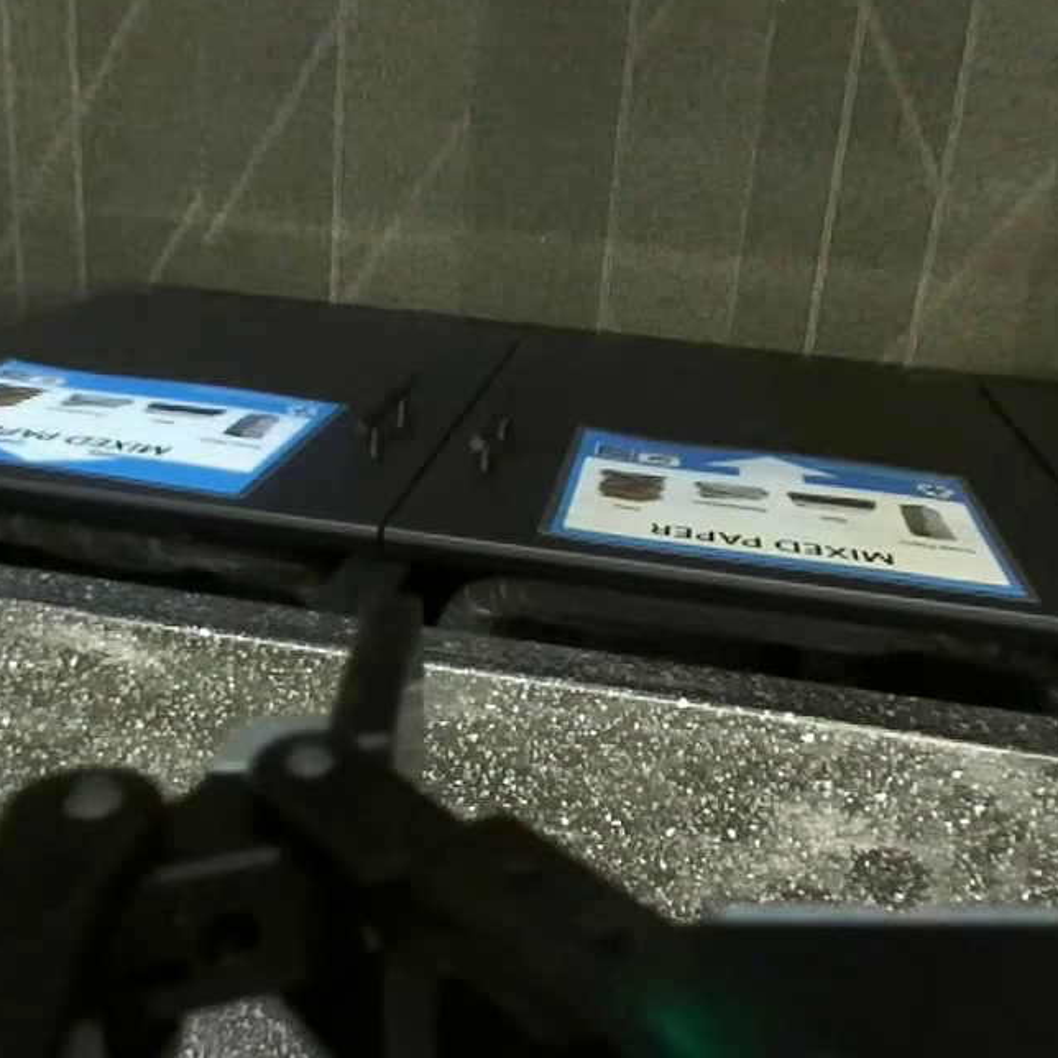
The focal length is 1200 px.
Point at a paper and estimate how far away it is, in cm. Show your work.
Location: (804, 513)
Endpoints: (565, 481), (995, 539)
Size in the image = √((995 - 565)² + (539 - 481)²) = 434 px
Physical size ≈ 28.2 cm
Depth = focal length × physical size / size in the image = 1200 × 28.2 / 434 = 78.0 cm
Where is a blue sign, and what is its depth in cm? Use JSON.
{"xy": [176, 436], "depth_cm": 84.9}
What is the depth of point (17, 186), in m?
1.399
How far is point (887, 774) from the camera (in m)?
0.518
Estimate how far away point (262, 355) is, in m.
1.078
